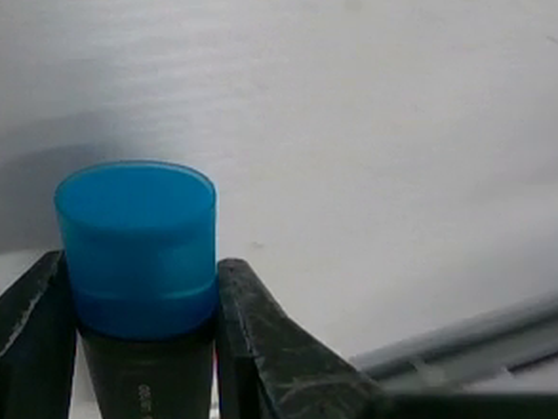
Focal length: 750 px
From the viewpoint of this photo, the surface at (124, 187) is 129 mm away.
The real-world distance between the surface at (463, 233) and the surface at (383, 221) is approximately 36 mm.
As far as I can tell, the surface at (46, 14) is 117 mm from the camera.
Between the surface at (6, 75) and the surface at (539, 330), the nearer to the camera turns out to be the surface at (6, 75).
